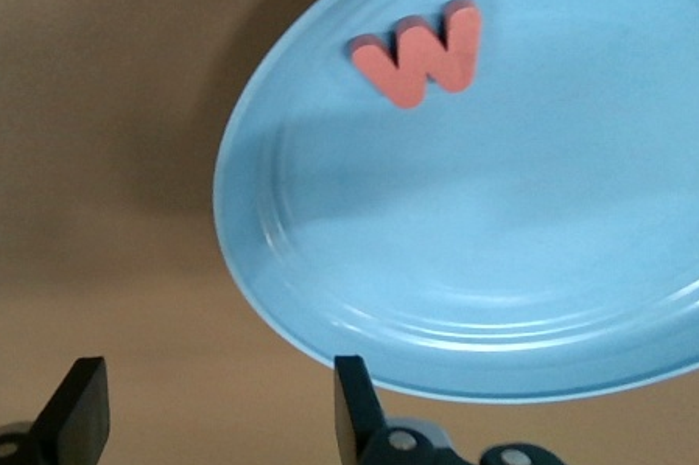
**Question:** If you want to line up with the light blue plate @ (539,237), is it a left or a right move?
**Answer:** right

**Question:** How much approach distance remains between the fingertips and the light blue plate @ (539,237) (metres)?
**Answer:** 0.052 m

